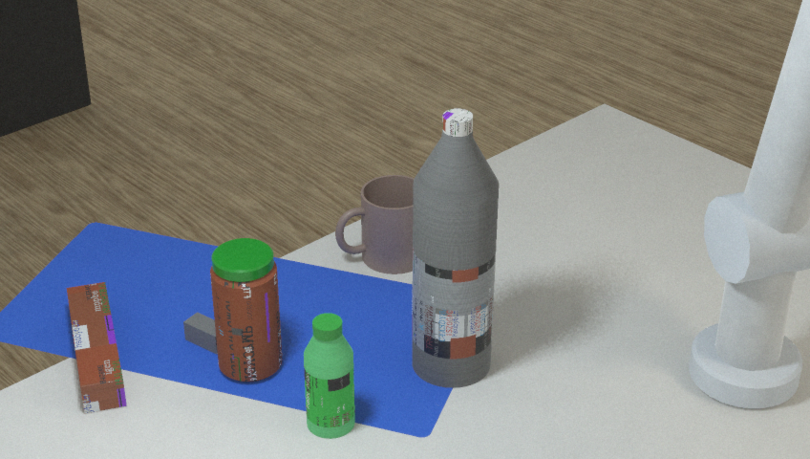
The z-distance from the camera to point (279,250) is 3.12 m.
The straight-line distance between the bottle located at (329,379) and the block located at (201,332) is 0.22 m.
Seen from the camera, the block located at (201,332) lies at a depth of 1.52 m.
How much farther the mug located at (383,225) is than the bottle located at (329,379) from the camera: 0.26 m.
The distance between the lens and point (233,229) is 3.19 m.
The depth gap between the jar located at (246,310) and the farther point (405,181) is 0.25 m.
In this image, the depth of point (645,383) is roughly 1.48 m.
